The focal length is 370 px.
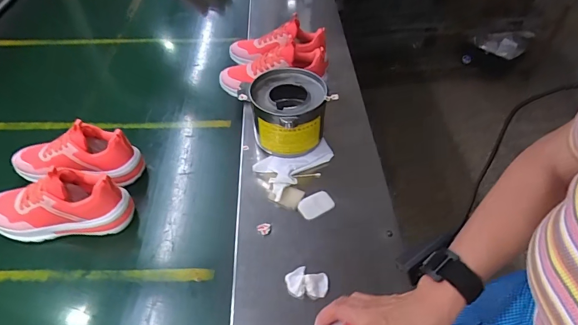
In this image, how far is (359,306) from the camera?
410 mm

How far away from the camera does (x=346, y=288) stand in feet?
1.797

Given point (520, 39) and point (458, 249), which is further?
point (520, 39)

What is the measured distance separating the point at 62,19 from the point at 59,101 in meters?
0.321

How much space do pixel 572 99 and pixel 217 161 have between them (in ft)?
5.503

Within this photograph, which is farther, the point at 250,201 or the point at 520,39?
the point at 520,39

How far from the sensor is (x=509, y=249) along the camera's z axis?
363mm

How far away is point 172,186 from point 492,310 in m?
0.551

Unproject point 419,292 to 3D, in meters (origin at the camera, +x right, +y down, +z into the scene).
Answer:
(0.138, 0.138, 0.391)

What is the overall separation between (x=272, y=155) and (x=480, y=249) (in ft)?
1.360

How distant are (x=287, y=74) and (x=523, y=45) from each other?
1.571 metres

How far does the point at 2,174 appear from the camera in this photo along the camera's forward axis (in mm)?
796

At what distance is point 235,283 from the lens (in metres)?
0.552

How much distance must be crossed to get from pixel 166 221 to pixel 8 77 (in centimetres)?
88.3

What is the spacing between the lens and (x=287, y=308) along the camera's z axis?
52.6 cm

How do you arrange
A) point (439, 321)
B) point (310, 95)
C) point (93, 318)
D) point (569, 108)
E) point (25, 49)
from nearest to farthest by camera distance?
point (439, 321) → point (93, 318) → point (310, 95) → point (25, 49) → point (569, 108)

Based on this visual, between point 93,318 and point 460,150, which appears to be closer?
point 93,318

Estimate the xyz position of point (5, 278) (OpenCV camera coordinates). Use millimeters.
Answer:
(-445, 182, 582)

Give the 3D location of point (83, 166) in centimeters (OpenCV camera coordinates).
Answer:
(-36.7, 0.7, 66.0)

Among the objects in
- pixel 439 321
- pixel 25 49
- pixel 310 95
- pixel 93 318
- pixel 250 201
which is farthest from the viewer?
pixel 25 49

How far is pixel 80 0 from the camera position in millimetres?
1369

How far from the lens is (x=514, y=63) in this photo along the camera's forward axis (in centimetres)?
185.5

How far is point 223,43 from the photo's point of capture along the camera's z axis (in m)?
1.066
